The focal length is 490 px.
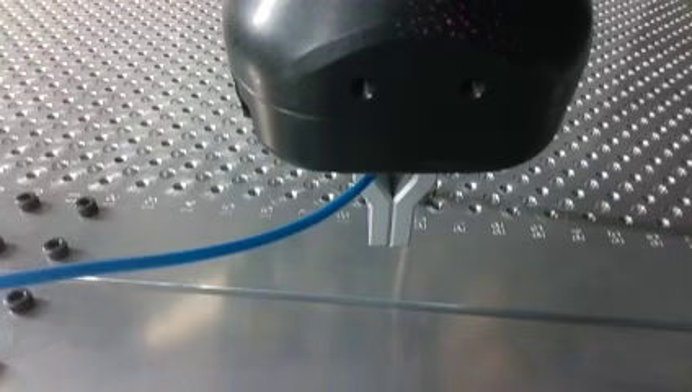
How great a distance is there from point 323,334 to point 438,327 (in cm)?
4.7

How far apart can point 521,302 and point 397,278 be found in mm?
55

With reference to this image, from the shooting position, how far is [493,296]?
0.220 m

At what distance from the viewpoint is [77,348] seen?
0.190 meters

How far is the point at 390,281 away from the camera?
224 mm

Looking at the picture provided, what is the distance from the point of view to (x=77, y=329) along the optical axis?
197 millimetres

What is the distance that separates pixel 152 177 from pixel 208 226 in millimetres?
54

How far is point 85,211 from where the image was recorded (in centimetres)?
24.5

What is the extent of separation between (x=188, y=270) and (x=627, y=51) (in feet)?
1.383

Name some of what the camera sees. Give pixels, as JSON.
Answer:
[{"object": "blue cable", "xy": [203, 250]}]

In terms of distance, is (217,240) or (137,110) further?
(137,110)

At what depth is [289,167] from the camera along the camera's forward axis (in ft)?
0.939

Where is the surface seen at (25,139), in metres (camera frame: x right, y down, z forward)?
(-0.193, -0.042, 0.294)

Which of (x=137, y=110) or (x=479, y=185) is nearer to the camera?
(x=479, y=185)

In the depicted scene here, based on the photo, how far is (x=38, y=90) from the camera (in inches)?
13.32

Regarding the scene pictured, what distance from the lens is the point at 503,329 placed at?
0.679 feet

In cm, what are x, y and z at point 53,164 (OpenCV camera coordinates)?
(-16.6, -2.6, 27.7)

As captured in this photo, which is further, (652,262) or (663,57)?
(663,57)
